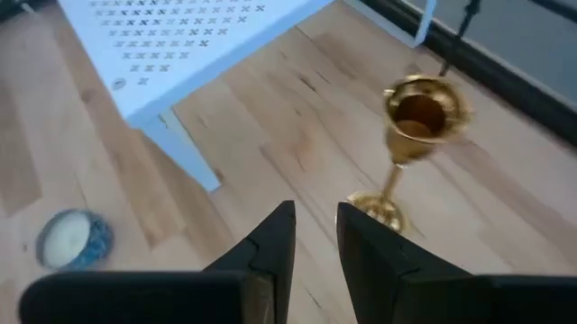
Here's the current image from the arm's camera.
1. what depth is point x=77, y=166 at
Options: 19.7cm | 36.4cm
36.4cm
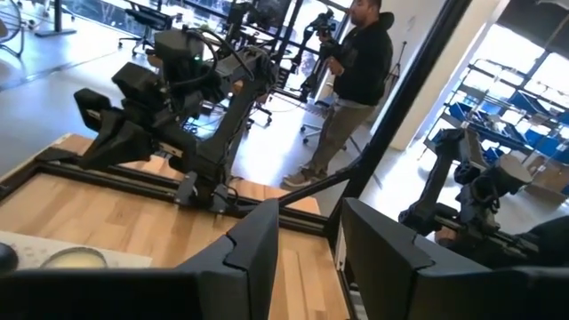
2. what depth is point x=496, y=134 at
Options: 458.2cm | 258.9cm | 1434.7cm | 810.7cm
458.2cm
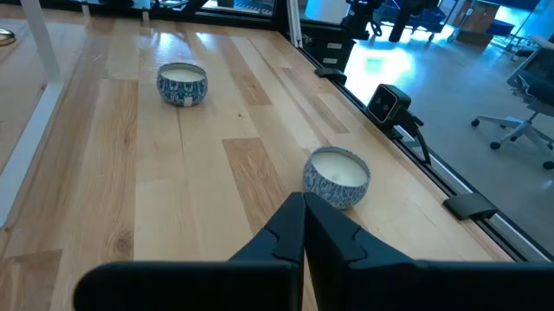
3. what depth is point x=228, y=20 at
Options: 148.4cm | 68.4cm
68.4cm
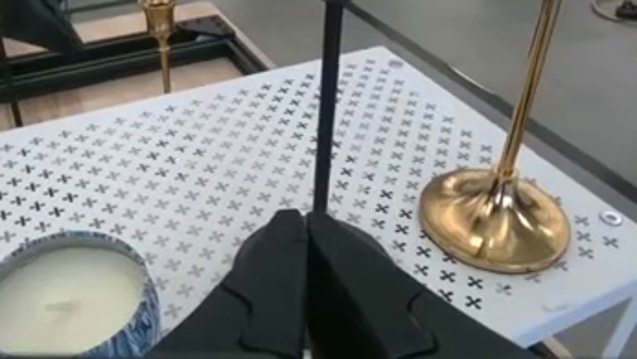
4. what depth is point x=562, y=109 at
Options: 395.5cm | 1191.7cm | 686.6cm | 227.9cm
227.9cm
